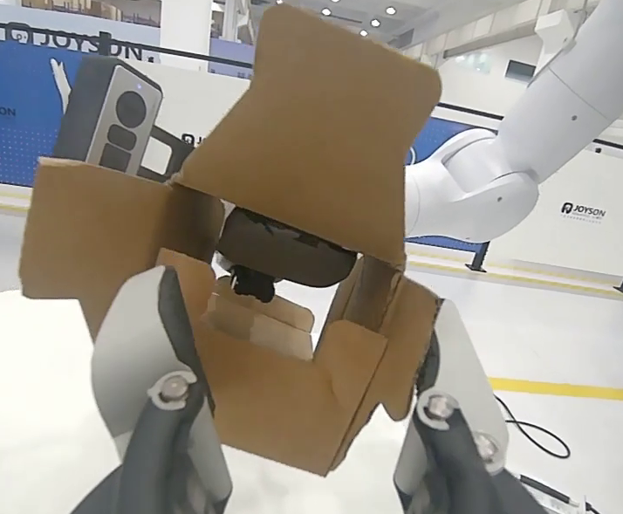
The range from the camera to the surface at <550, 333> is two thousand four hundred sixty millimetres.
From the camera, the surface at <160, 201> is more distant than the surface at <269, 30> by forty-one millimetres.
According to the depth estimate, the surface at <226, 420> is one hundred thirty-six millimetres from the camera.
